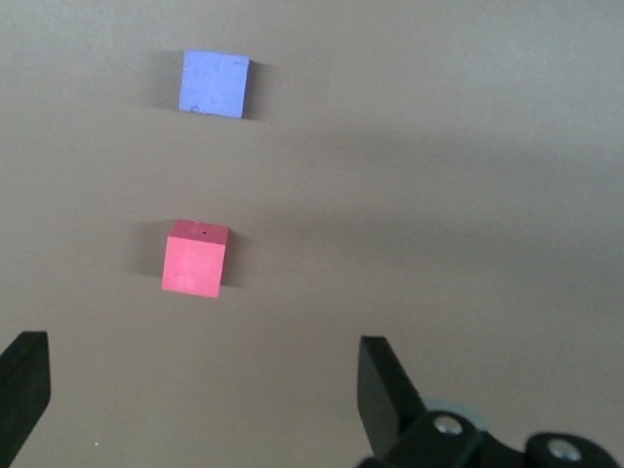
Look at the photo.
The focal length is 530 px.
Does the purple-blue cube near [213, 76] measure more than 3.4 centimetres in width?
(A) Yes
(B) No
(A)
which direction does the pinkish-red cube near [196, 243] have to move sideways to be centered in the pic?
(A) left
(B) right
(B)
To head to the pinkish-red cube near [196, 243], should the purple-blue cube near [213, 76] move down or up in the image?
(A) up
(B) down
(B)
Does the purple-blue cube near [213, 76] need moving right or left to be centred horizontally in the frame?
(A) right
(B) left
(A)
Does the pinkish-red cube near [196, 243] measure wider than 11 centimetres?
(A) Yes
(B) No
(B)
